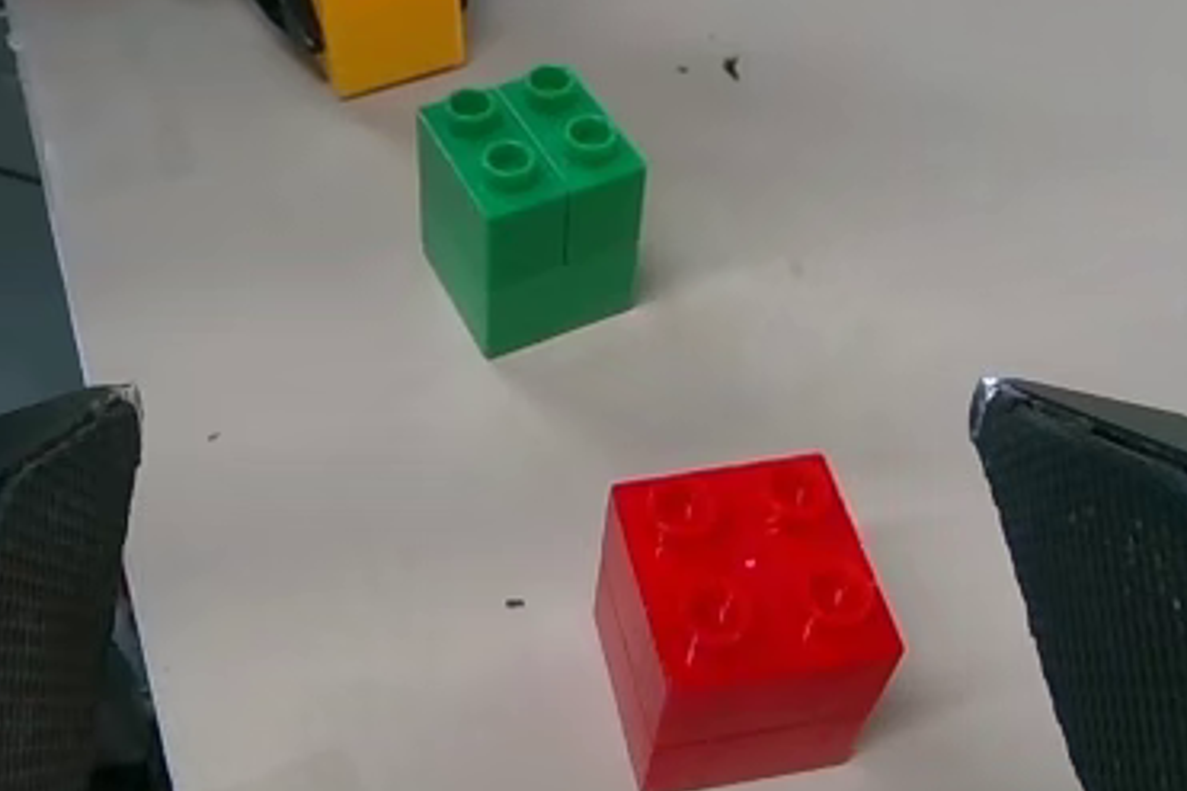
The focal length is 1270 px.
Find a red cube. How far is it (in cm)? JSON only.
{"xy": [750, 638], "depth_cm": 15.6}
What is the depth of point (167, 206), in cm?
25.8
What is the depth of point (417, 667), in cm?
18.9
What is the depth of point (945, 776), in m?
0.175
